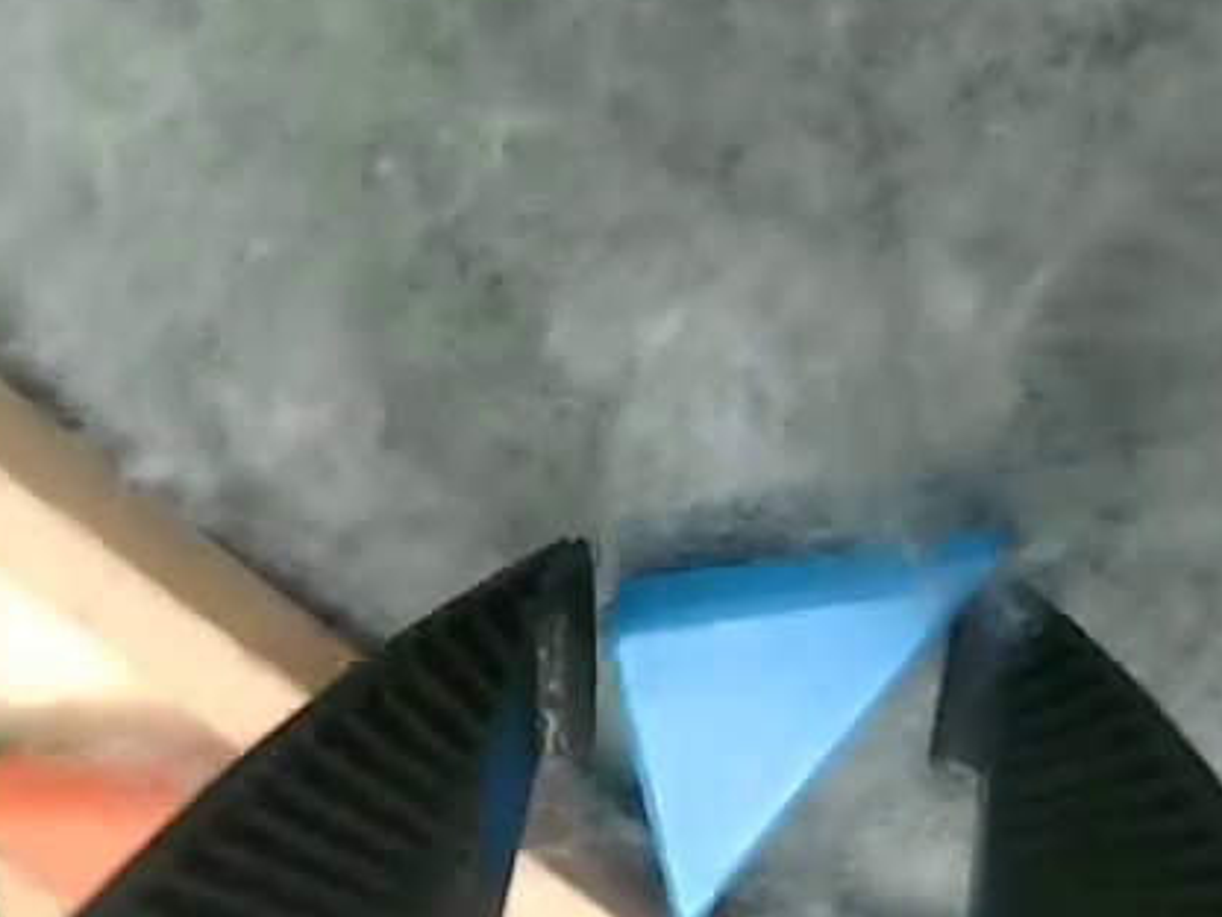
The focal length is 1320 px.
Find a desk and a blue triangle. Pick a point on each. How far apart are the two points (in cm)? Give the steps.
Desk: at (903, 60), depth ≈ 10.2 cm
Blue triangle: at (756, 689), depth ≈ 11.8 cm
Difference across the image ≈ 5.3 cm
Depth difference = 11.8 - 10.2 = 1.6 cm
Distance = √(difference across the image² + depth difference²) = √(5.3² + 1.6²) = 5.5 cm
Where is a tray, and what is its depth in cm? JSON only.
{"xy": [54, 462], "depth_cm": 11.7}
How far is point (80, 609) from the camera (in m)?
0.120
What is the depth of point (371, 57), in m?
0.106
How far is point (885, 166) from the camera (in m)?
0.106
